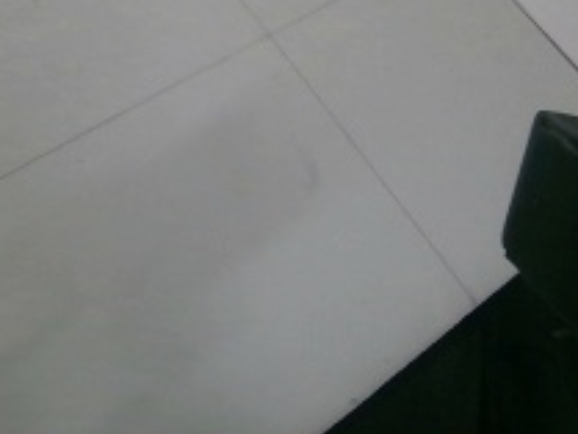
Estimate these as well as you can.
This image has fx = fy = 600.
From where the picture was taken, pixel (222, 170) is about 18.1 centimetres away.
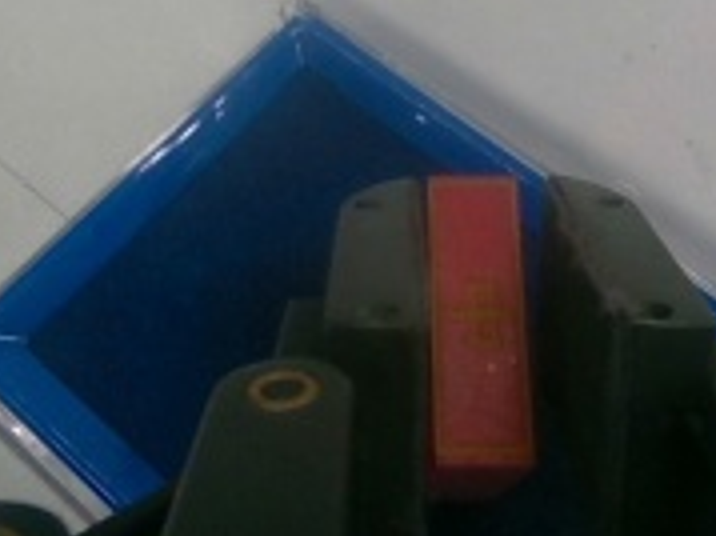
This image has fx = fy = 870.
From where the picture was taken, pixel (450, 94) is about 16.9 centimetres away.
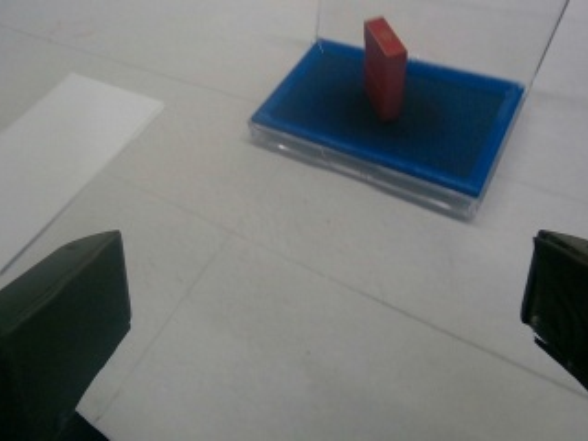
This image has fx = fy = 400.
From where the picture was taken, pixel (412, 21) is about 29.5 centimetres away.
